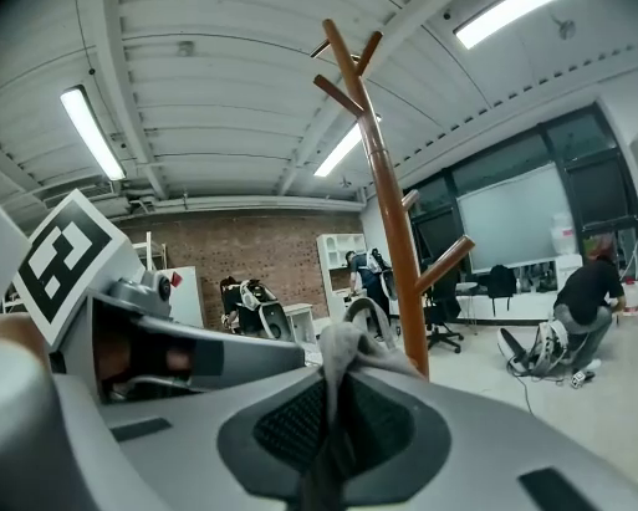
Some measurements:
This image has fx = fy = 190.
Prompt: Find a coat rack. Give the pixel, then the depth in centimetres.
Response: (x=391, y=225), 23 cm

Prompt: I need to know which of pixel (x=422, y=151) and pixel (x=473, y=347) is farther from the camera.
Response: pixel (x=422, y=151)

